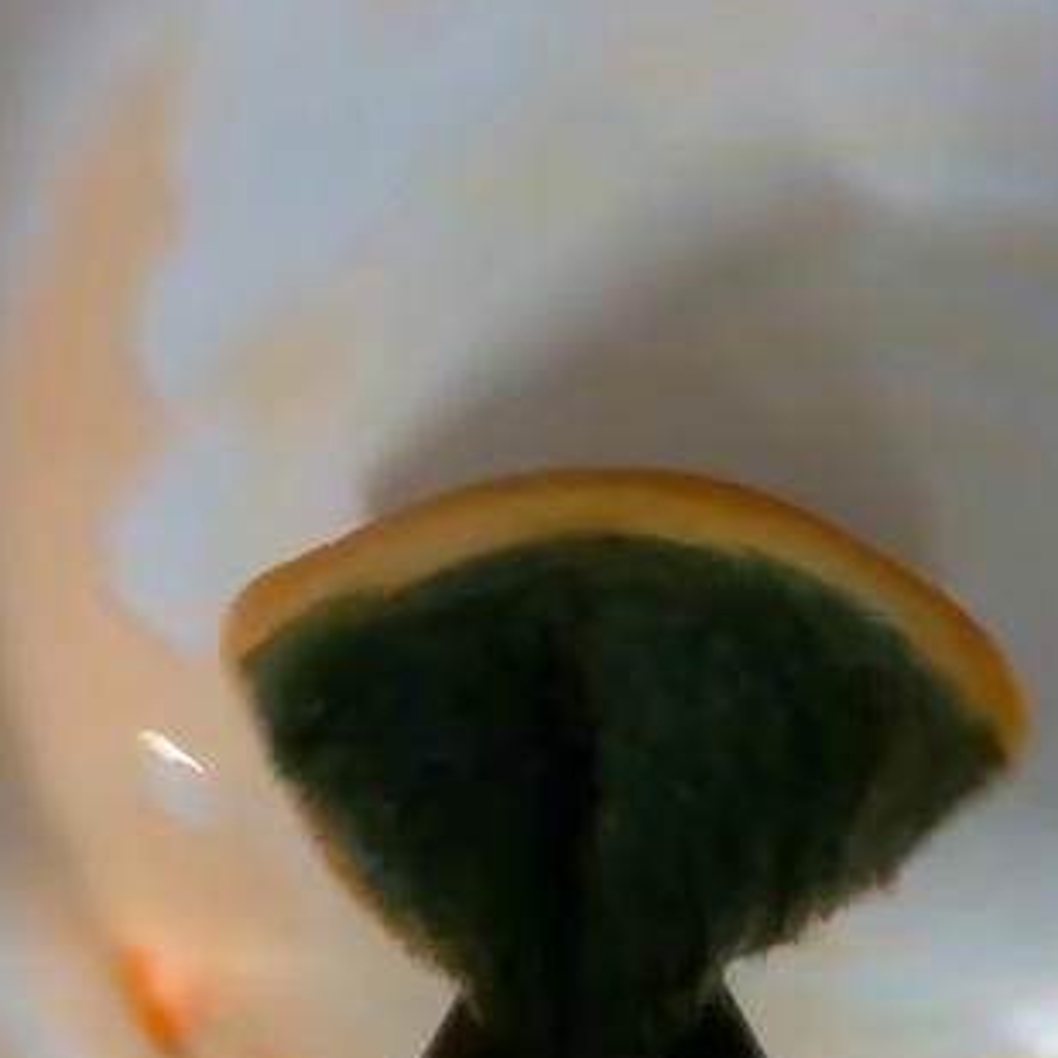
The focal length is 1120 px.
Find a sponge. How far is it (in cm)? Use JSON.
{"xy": [638, 713], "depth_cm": 8.5}
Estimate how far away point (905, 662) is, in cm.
9.4
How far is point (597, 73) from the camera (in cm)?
9.0
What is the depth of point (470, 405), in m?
0.09
